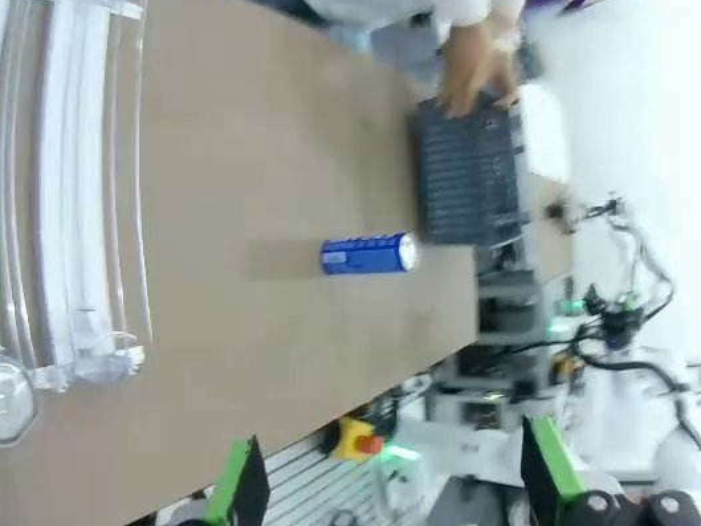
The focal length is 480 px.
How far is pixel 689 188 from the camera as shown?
325.4cm

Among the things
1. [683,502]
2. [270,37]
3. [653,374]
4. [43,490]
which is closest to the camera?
[683,502]

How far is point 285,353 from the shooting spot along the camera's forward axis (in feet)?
2.011

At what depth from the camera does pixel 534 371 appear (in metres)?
2.637

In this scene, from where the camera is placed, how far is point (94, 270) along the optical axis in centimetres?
40.0

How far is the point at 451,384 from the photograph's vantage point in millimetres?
3072

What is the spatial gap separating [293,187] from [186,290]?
22.3 centimetres

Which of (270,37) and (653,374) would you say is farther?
(653,374)

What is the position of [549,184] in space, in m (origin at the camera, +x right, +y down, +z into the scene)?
(1.187, -0.490, 2.694)

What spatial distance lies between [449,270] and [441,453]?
0.403 metres

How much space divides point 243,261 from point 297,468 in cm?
44.4

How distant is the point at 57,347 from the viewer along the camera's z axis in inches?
14.19

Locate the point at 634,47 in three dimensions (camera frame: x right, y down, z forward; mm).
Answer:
(2386, -1931, 3345)

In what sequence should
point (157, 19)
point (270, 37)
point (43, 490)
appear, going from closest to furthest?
point (43, 490)
point (157, 19)
point (270, 37)

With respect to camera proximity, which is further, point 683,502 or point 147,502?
point 147,502

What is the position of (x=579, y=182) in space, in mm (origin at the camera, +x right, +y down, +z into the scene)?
(1994, -745, 3840)

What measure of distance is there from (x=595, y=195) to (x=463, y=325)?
3338mm

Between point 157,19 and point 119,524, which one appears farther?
point 157,19

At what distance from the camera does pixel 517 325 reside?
9.001ft

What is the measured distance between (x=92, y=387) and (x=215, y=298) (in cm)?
17.6

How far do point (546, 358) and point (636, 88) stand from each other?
2576 millimetres

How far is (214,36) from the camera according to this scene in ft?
1.746

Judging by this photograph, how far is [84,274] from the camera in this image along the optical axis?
0.391 metres
